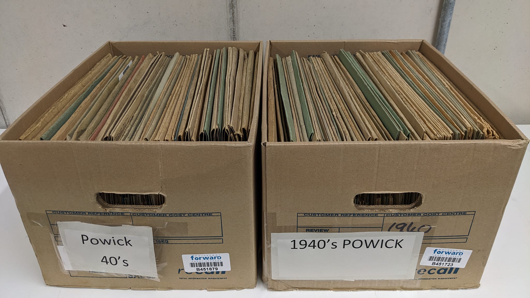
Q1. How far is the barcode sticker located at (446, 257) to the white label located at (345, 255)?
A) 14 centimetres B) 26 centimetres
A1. A) 14 centimetres

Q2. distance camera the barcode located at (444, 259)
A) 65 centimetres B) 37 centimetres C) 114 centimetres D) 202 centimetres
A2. A) 65 centimetres

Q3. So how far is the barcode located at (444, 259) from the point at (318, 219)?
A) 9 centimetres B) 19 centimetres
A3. B) 19 centimetres

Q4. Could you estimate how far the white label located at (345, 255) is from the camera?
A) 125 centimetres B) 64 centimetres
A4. B) 64 centimetres

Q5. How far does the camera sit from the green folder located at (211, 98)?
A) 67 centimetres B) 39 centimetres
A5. A) 67 centimetres

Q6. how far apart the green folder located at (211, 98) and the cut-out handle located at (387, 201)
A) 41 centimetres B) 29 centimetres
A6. B) 29 centimetres

